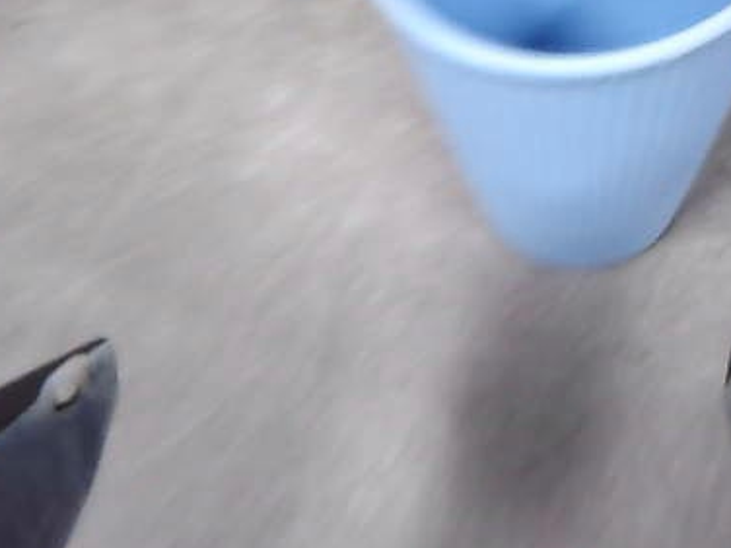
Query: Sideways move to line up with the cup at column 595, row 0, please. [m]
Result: right by 0.043
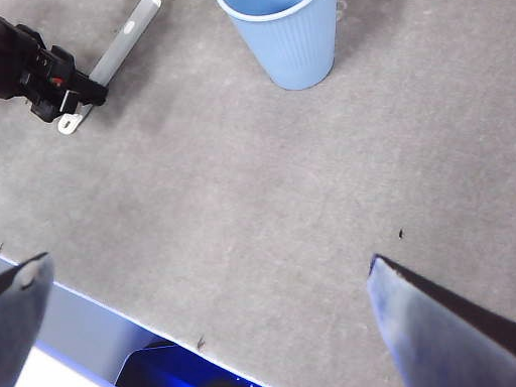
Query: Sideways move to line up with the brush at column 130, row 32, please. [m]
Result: left by 0.081
